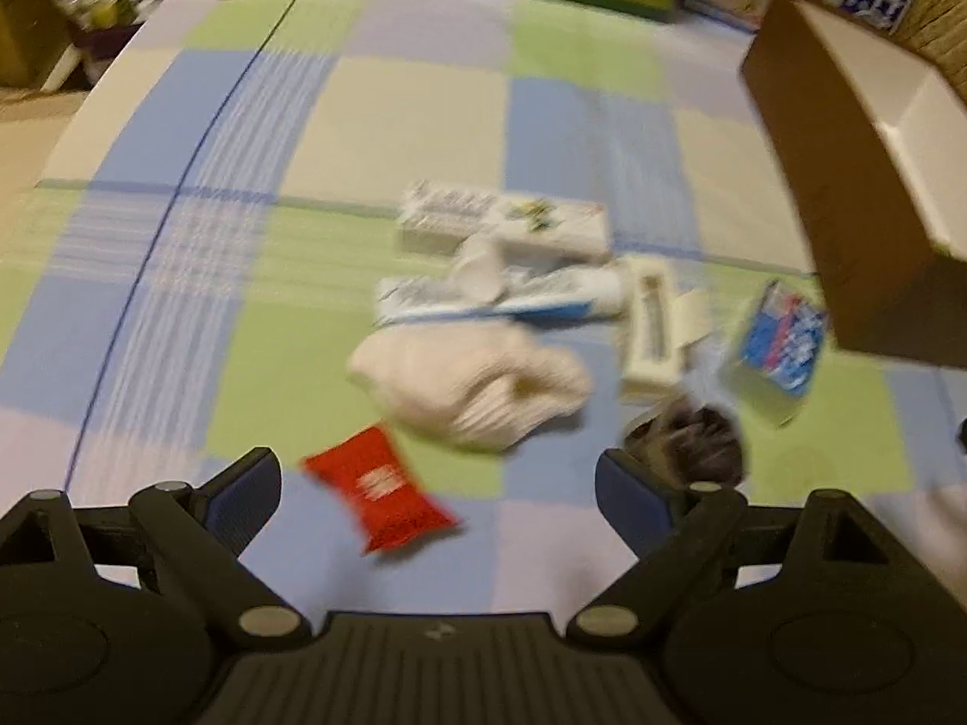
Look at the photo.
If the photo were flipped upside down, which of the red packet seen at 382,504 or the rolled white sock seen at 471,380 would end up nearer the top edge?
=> The red packet.
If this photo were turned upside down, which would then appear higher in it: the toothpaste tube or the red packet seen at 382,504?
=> The red packet.
